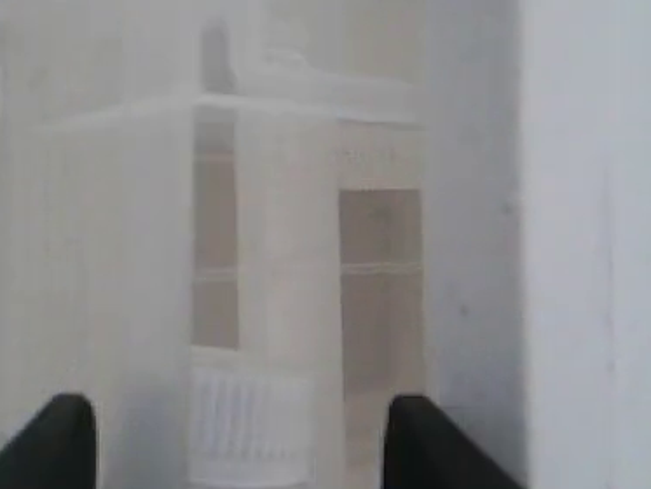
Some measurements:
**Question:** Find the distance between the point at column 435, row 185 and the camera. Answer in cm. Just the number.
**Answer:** 12.3

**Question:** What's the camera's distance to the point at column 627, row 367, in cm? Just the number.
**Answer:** 14.5

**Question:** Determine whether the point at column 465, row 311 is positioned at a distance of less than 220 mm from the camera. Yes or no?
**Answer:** Yes.

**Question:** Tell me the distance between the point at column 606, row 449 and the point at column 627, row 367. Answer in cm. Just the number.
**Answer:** 1.5

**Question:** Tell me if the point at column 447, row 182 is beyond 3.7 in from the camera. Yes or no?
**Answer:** Yes.

